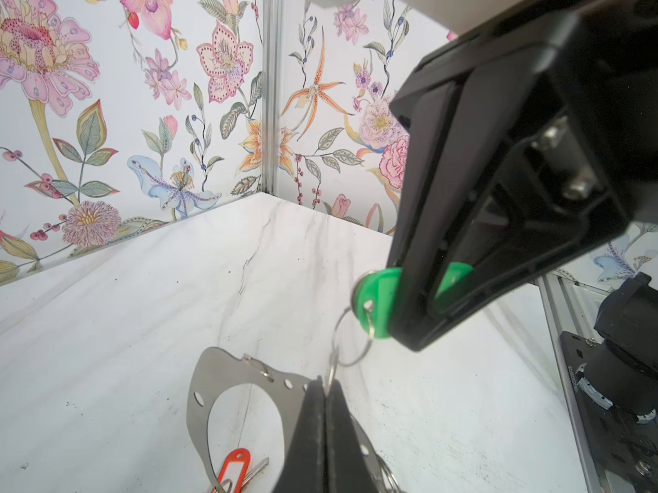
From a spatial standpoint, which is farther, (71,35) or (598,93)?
(71,35)

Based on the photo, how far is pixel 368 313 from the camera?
0.091 metres

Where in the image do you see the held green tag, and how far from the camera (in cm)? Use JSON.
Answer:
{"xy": [376, 299], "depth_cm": 9.0}

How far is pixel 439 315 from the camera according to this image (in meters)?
0.091

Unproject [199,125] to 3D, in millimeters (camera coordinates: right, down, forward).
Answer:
(-295, -257, 623)

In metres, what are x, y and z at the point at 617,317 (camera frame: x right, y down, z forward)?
(0.302, 0.069, 0.300)

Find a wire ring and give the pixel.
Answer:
(350, 346)

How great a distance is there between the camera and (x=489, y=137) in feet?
0.237

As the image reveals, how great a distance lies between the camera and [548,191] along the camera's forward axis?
3.46 inches

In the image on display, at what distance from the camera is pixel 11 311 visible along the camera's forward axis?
350mm

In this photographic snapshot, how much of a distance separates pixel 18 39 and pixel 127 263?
1.019 feet

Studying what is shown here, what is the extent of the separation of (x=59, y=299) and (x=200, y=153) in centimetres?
38.7

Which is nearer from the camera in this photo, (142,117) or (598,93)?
(598,93)

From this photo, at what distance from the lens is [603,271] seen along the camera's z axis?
1.876ft

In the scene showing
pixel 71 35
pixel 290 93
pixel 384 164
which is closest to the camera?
pixel 71 35

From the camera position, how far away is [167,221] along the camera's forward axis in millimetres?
625

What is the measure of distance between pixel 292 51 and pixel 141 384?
2.436 ft

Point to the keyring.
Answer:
[373,326]

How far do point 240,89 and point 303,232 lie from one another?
1.257ft

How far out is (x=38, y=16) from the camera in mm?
364
